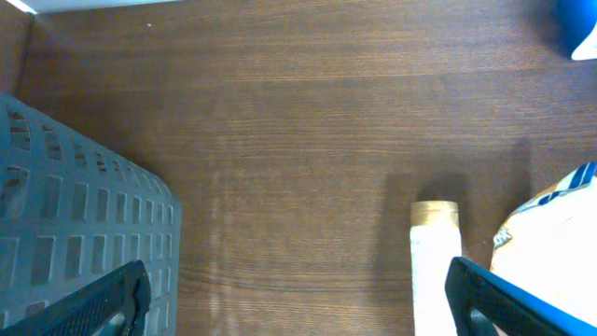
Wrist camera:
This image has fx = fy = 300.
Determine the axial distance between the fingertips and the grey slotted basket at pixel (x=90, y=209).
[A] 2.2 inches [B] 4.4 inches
B
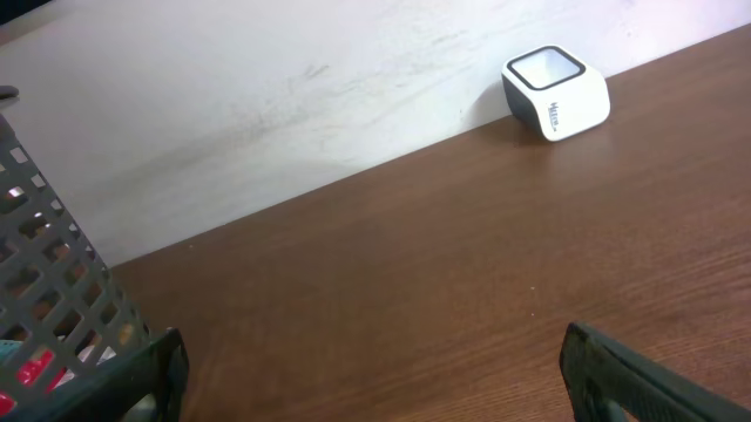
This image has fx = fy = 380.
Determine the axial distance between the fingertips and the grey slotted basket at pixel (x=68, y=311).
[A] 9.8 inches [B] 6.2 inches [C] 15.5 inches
B
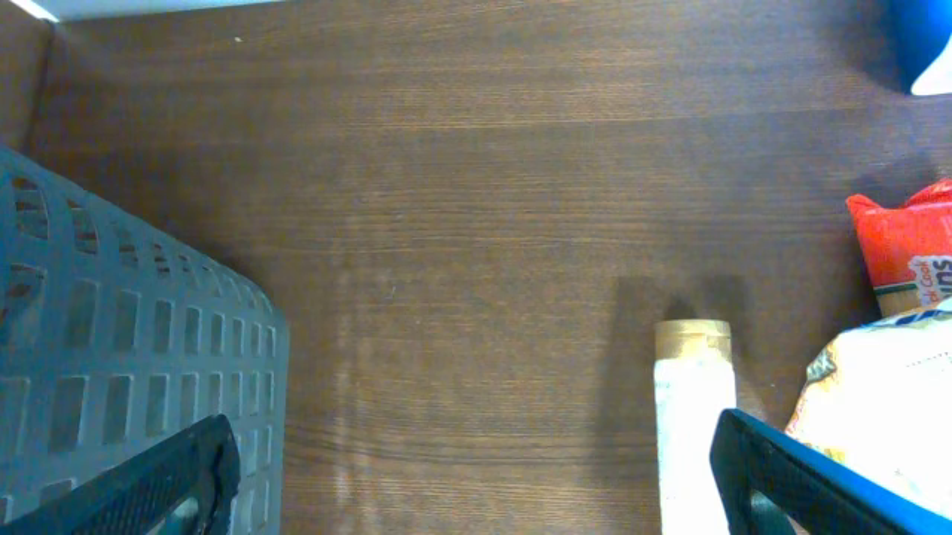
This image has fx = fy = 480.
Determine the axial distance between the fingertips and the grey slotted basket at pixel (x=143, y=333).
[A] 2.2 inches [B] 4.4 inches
B
